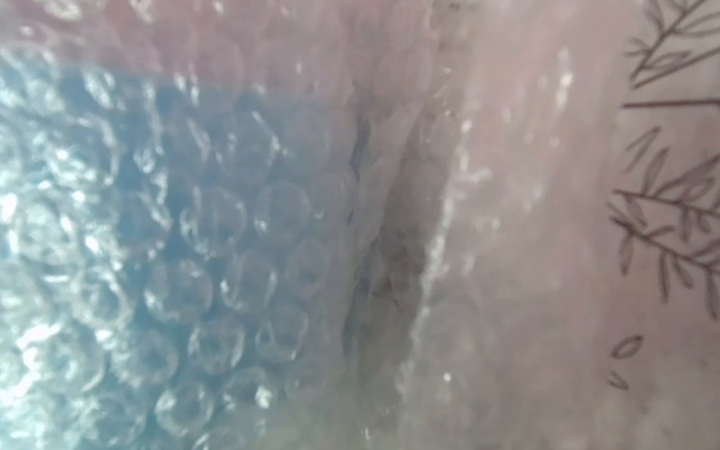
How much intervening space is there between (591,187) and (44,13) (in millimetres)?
82

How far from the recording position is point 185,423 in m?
0.09

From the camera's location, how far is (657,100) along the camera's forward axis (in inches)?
2.99

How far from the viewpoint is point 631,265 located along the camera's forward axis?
0.259ft

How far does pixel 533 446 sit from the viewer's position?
9.0cm

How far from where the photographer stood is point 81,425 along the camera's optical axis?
82 mm

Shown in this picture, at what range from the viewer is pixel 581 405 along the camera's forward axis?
8.4cm

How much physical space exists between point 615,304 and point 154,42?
77mm

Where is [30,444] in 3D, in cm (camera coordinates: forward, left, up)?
(8.1, 5.5, -3.4)

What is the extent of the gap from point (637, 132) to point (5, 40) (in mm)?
88

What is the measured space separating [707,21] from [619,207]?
0.03 meters

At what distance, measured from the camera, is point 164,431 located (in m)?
0.09

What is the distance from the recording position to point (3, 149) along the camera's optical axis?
2.54 inches

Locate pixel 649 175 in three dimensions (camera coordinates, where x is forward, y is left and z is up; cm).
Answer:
(7.7, -4.3, 0.7)

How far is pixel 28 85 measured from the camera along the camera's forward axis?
6.3cm

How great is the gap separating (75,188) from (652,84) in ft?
0.28

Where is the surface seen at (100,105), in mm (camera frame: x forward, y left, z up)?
(66, 35, 15)
